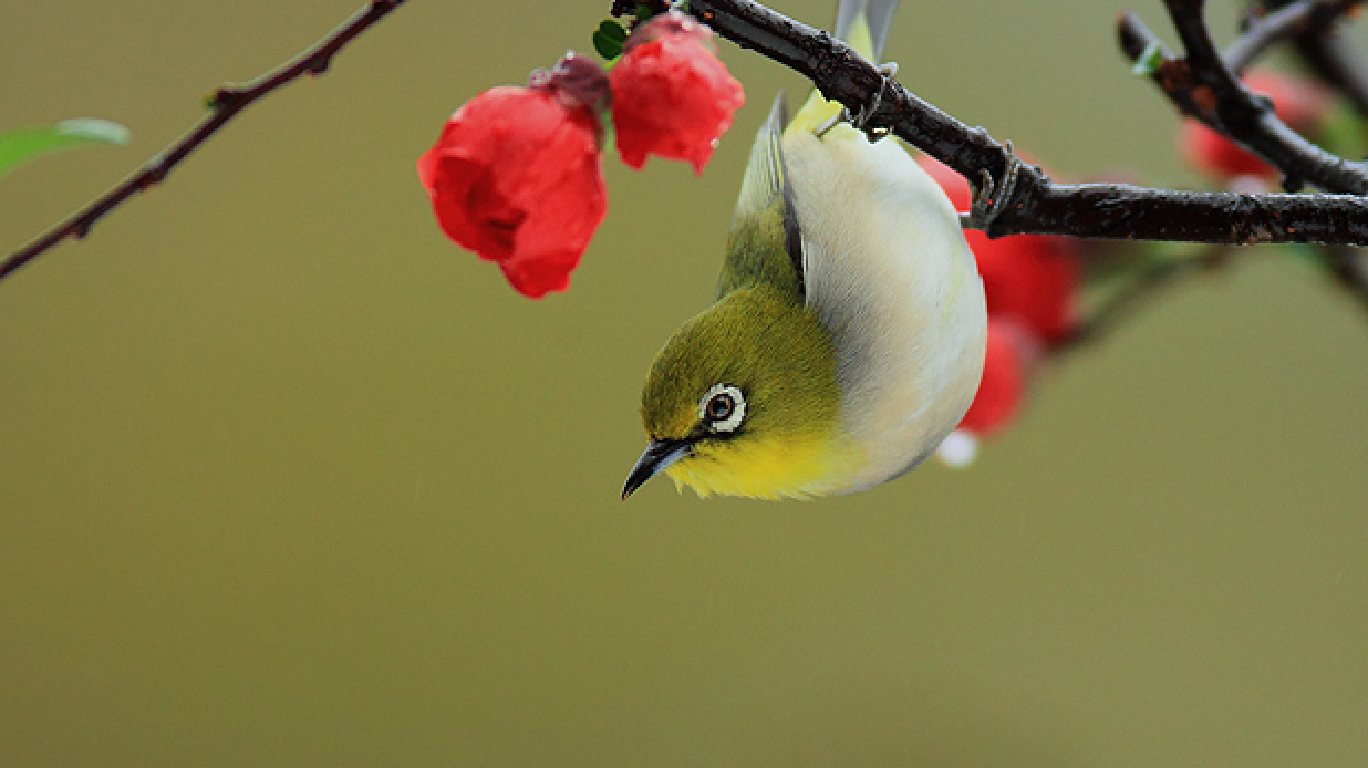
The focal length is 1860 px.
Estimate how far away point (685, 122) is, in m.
0.251
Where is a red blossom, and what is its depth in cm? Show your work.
Pixel: (519, 182)
Edges: (496, 89), (545, 293)
Size in the image = sqrt((545 - 496)^2 + (293 - 89)^2) = 210 px
Actual size ≈ 2.9 cm
Distance = focal length * actual size / size in the image = 1860 * 2.9 / 210 = 25.7 cm
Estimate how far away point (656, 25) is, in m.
0.255
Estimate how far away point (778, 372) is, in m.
0.289
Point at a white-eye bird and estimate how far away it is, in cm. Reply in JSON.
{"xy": [824, 302], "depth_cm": 30.0}
